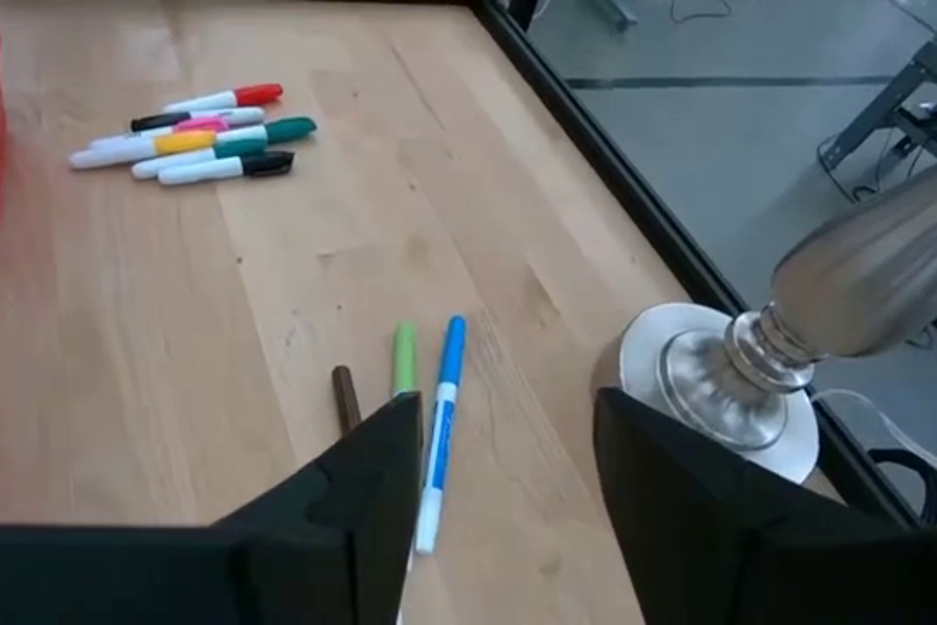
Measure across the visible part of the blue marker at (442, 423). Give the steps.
True size ≈ 13.4 cm
Opposite edges: (424, 553), (458, 316)
Size in the image = √((458 − 424)² + (553 − 316)²) = 239 px
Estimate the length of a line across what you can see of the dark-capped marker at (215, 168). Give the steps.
True size ≈ 8.4 cm
Opposite edges: (158, 175), (292, 161)
Size in the image = √((292 − 158)² + (175 − 161)²) = 135 px
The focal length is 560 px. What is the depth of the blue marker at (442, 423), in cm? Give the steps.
Distance = focal length × true size ÷ size in the image = 560 × 13.4 ÷ 239 = 31.4 cm
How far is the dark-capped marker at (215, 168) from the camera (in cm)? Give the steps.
Distance = focal length × true size ÷ size in the image = 560 × 8.4 ÷ 135 = 34.8 cm
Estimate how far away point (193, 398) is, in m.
0.280
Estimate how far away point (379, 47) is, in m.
0.512
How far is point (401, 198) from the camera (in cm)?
40.1
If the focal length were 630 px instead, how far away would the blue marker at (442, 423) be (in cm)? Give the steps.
Distance = focal length × true size ÷ size in the image = 630 × 13.4 ÷ 239 = 35.3 cm
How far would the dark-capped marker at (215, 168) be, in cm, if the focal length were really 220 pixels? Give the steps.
Distance = focal length × true size ÷ size in the image = 220 × 8.4 ÷ 135 = 13.7 cm
